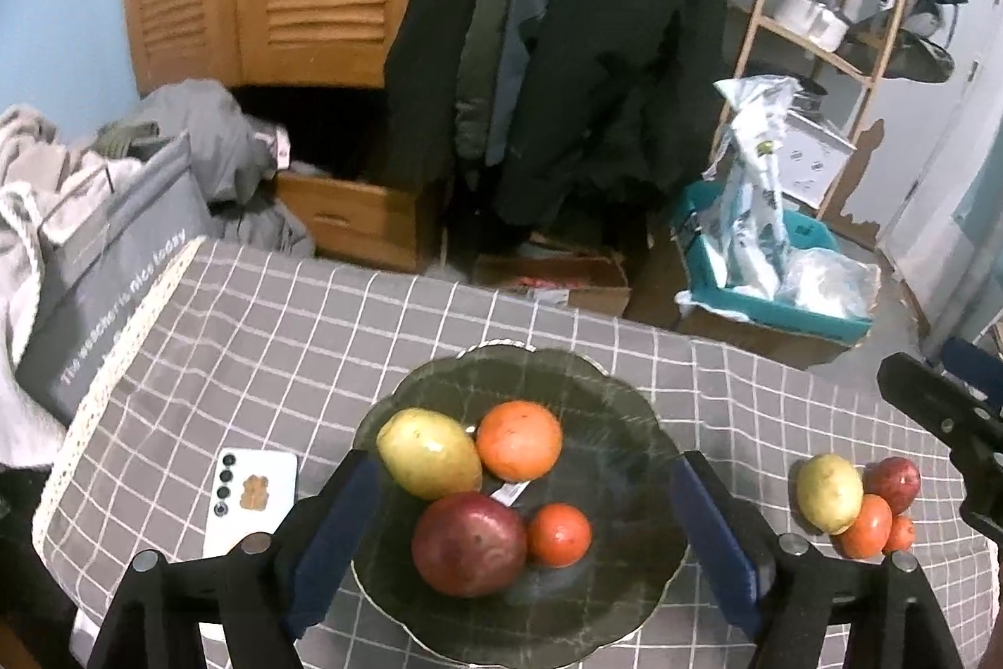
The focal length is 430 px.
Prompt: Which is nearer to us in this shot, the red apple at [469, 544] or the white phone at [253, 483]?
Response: red apple

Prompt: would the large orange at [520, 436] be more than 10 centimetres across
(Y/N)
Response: N

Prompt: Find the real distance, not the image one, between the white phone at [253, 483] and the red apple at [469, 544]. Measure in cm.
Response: 18.3

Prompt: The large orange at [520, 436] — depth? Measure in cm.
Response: 29.5

